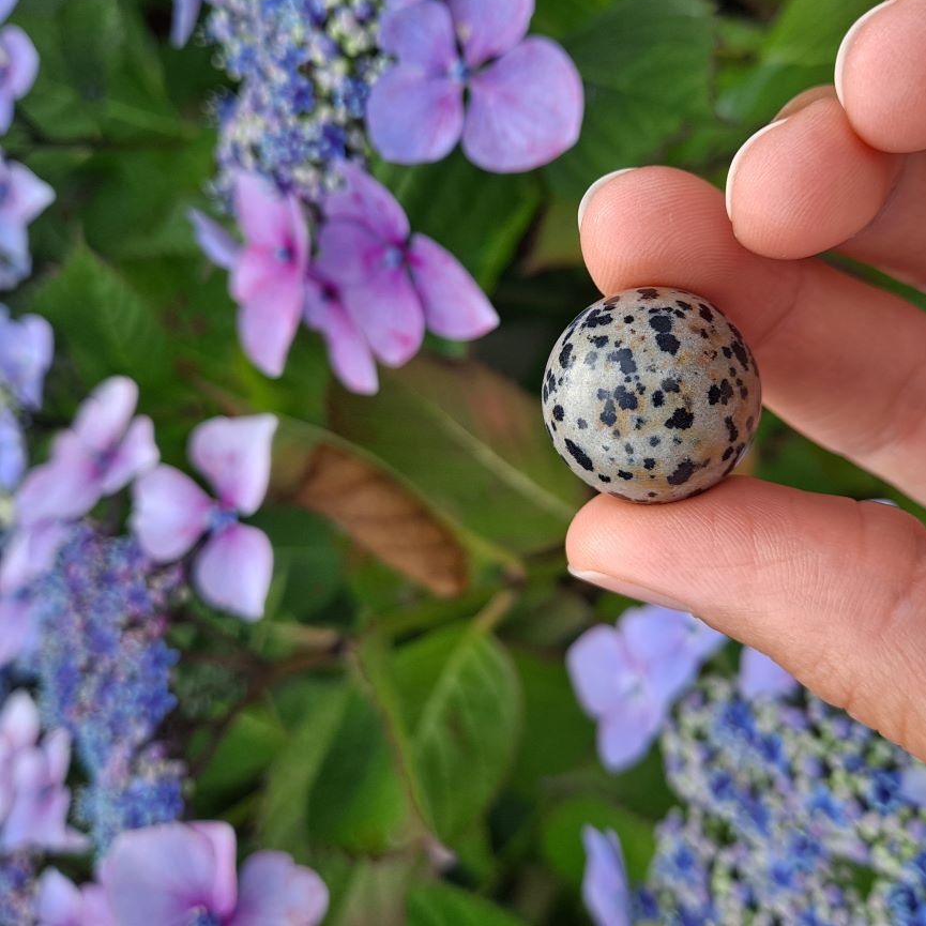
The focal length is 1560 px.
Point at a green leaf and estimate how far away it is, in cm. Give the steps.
Position in the image: (466, 451)
Opposite edges: (337, 389), (571, 519)
Apparent size = √((571 − 337)² + (519 − 389)²) = 268 px
True size ≈ 4.0 cm
Depth = focal length × true size / apparent size = 1560 × 4.0 / 268 = 23.3 cm
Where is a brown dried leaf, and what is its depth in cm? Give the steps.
Position in the image: (383, 520)
Opposite edges: (310, 463), (467, 585)
Apparent size = √((467 − 310)² + (585 − 463)²) = 199 px
True size ≈ 3.0 cm
Depth = focal length × true size / apparent size = 1560 × 3.0 / 199 = 23.5 cm
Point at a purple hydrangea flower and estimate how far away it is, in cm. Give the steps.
Position in the image: (385, 284)
Opposite edges: (340, 168), (418, 348)
Apparent size = √((418 − 340)² + (348 − 168)²) = 196 px
True size ≈ 2.7 cm
Depth = focal length × true size / apparent size = 1560 × 2.7 / 196 = 21.5 cm
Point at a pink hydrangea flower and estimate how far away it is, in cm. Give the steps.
Position in the image: (214, 517)
Opposite edges: (214, 419), (214, 605)
Apparent size = 605 − 419 = 186 px
True size ≈ 2.8 cm
Depth = focal length × true size / apparent size = 1560 × 2.8 / 186 = 23.5 cm
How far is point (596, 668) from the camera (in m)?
0.231
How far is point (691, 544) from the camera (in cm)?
16.8
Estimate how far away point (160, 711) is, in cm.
22.8
